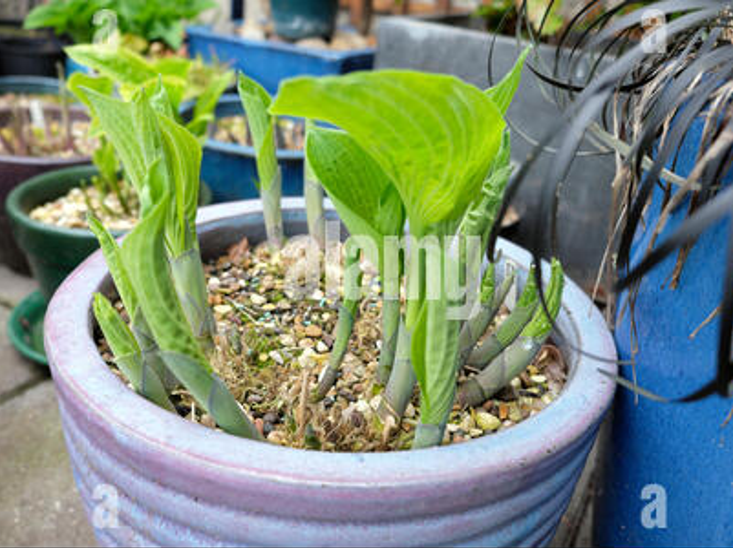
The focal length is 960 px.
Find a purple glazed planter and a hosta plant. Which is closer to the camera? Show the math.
Purple glazed planter: pixel (309, 484), depth ≈ 57.3 cm
Hosta plant: pixel (390, 216), depth ≈ 64.8 cm
Comparison: 57.3 < 64.8
Closer to the camera: purple glazed planter
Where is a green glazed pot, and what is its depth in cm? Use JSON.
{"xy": [52, 238], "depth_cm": 109.4}
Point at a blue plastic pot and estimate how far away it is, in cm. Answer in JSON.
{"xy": [273, 57], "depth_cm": 176.6}
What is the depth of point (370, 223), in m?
0.659
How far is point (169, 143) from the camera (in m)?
0.648
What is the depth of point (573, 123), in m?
0.516
